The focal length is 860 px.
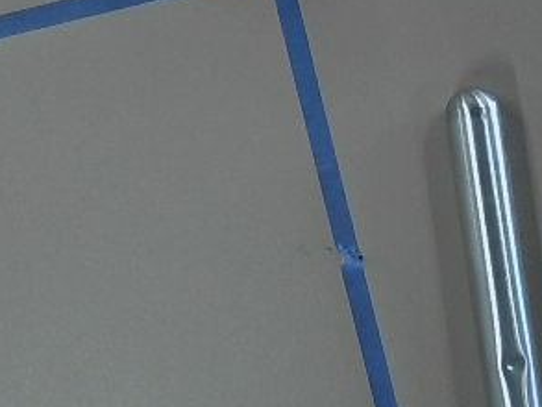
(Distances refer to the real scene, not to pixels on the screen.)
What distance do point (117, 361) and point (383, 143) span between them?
15.6 centimetres

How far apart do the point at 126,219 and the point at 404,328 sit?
0.134 meters

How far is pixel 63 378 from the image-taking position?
0.408 meters

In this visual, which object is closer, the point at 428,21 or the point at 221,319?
the point at 428,21

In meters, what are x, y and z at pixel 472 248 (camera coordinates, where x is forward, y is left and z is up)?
(0.372, -0.088, -0.020)

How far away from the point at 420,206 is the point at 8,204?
18.4 centimetres

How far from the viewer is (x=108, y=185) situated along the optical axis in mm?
394

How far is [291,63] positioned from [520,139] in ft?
0.351

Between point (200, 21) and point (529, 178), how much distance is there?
0.529 feet

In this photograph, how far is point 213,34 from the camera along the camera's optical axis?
1.247 feet

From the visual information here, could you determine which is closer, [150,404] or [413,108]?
[413,108]

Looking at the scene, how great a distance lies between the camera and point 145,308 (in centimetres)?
40.0

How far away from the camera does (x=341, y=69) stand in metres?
0.376

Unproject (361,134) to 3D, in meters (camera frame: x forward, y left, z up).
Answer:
(0.379, -0.040, 0.031)

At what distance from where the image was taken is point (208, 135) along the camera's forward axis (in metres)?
0.386

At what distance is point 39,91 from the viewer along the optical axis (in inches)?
15.42

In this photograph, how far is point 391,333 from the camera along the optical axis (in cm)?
38.9

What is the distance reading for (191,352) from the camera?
0.400 meters

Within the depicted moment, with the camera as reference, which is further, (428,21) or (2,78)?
(2,78)

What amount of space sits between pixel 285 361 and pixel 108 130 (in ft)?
0.428

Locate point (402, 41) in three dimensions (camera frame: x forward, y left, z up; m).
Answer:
(0.371, -0.057, 0.071)
